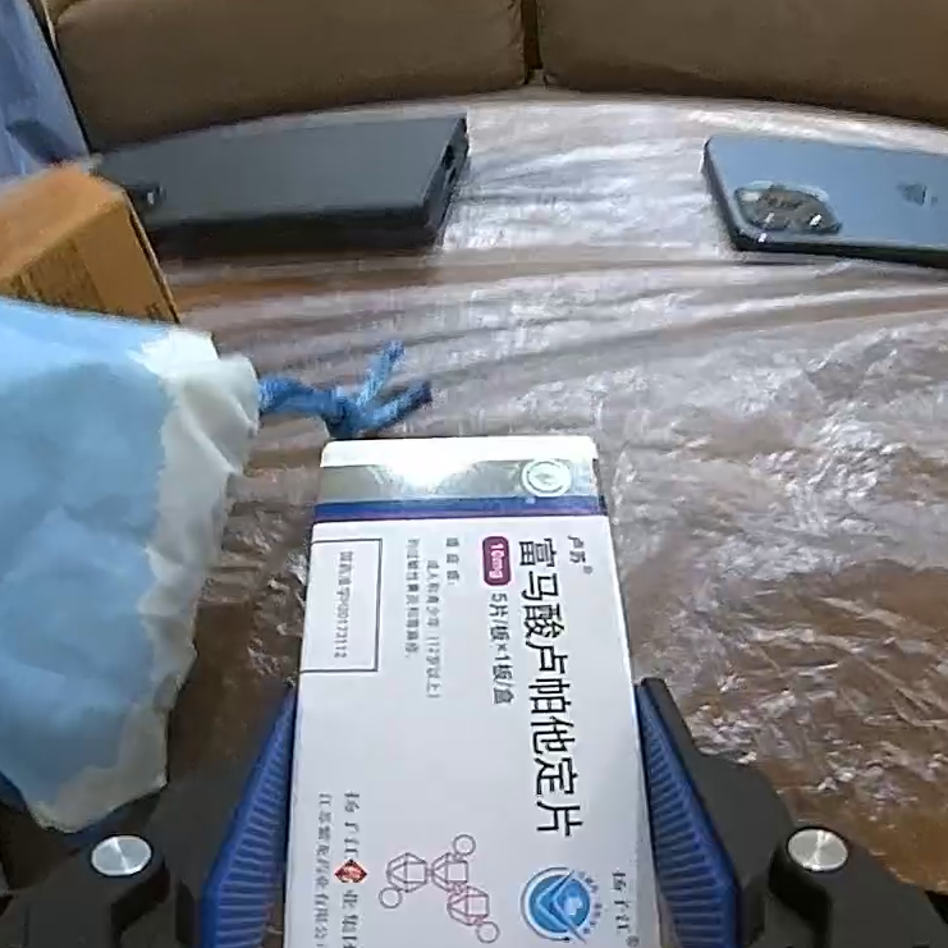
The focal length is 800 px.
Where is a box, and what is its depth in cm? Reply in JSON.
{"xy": [468, 829], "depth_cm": 10.2}
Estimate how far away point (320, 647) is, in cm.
11.7
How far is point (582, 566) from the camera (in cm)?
12.5
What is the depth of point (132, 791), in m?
0.116
